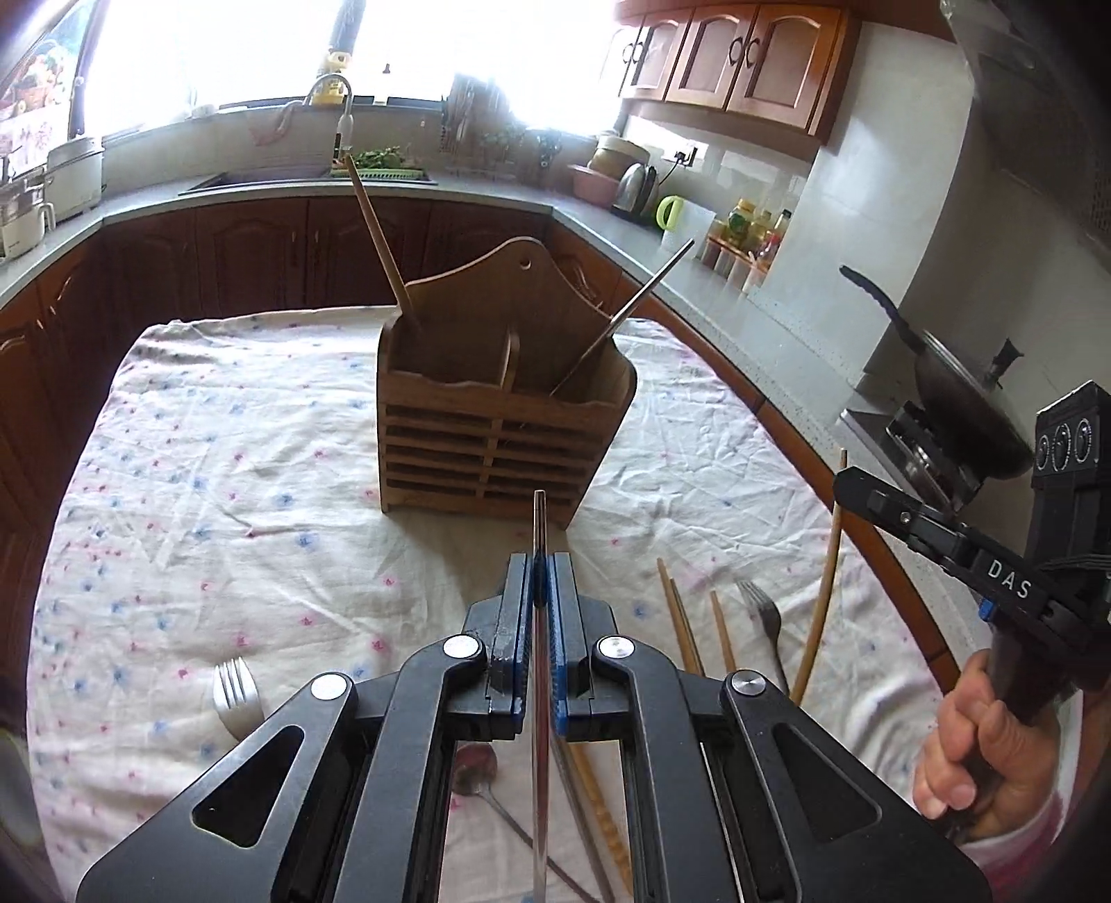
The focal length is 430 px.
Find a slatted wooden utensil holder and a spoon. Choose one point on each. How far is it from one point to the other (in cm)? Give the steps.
Slatted wooden utensil holder: pixel (497, 431), depth ≈ 25.3 cm
Spoon: pixel (476, 768), depth ≈ 17.7 cm
Difference in the image plane ≈ 17.6 cm
Depth difference = 25.3 - 17.7 = 7.6 cm
Total distance = sqrt(difference in the image plane^2 + depth difference^2) = sqrt(17.6^2 + 7.6^2) = 19.2 cm
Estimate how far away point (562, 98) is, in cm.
142.4
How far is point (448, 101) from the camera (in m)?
1.121
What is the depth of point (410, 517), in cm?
29.7
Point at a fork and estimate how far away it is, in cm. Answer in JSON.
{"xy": [766, 615], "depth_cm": 28.9}
